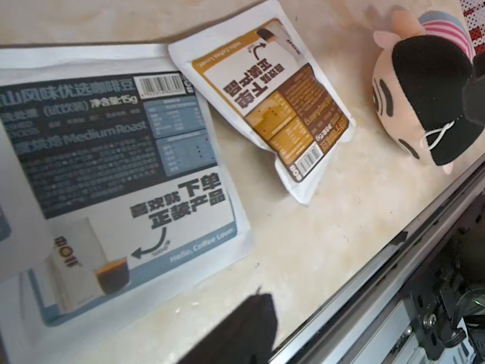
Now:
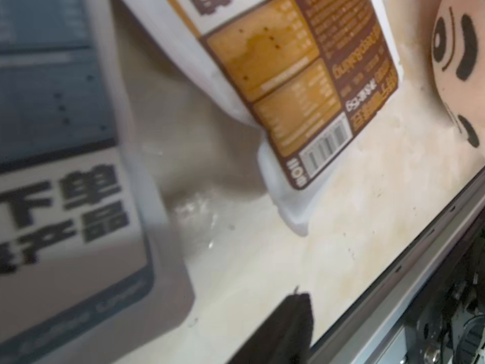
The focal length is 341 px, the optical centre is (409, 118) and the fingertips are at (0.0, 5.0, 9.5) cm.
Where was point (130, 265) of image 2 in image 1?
[227, 218]
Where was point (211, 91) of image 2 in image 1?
[251, 138]
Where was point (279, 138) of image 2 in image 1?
[283, 155]
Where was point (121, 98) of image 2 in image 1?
[217, 146]
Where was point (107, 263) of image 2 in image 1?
[219, 215]
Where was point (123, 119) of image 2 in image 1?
[218, 154]
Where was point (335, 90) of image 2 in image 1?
[308, 130]
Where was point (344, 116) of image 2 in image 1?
[316, 143]
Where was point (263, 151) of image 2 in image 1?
[277, 162]
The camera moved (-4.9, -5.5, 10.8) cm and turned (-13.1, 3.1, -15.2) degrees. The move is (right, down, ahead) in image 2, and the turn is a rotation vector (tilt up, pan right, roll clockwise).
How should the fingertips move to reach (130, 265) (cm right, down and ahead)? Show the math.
Same point in image 1: (227, 218)
Lens distortion: small
Corrected for the turn = (227, 218) rotated by (13.1, -3.1, 15.2) degrees = (197, 87)
Disparity in y = 87 - 265 = -178 px
Pixels from centre = 87 - 118 = -31 px
Depth = (focal length * move down - pixels from centre * move ahead) / disparity = (341 * (-5.5) - (-31) * 10.8) / (-178) = (-1875.5 - (-334.8)) / (-178) = -1540.7 / (-178) = 8.7 cm
Right of the camera: about -7.1 cm
Down from the camera: about 3.5 cm
From the fingertips = (right, down, depth) - fingertips = (-7.1, 3.5, 8.7) - (0.0, 5.0, 9.5) = (-7.1, -1.5, -0.8) cm
Is that point where the fingertips would close? no
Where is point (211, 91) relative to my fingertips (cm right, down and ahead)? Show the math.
Same point in image 1: (251, 138)
Lens distortion: small
Corrected for the turn = (251, 138) rotated by (13.1, -3.1, 15.2) degrees = (234, 12)
Disparity in y = 12 - 91 = -79 px
Pixels from centre = 12 - 118 = -106 px
Depth = (focal length * move down - pixels from centre * move ahead) / disparity = (341 * (-5.5) - (-106) * 10.8) / (-79) = (-1875.5 - (-1144.8)) / (-79) = -730.7 / (-79) = 9.2 cm
Right of the camera = (x - centre x) * depth / focal length = (211 - 409) * 9.2 / 341 = -5.3 cm
Down from the camera = (y - centre y) * depth / focal length = (91 - 118) * 9.2 / 341 = -0.7 cm
From the fingertips = (right, down, depth) - fingertips = (-5.3, -0.7, 9.2) - (0.0, 5.0, 9.5) = (-5.3, -5.7, -0.3) cm
Is that point where the fingertips would close? no
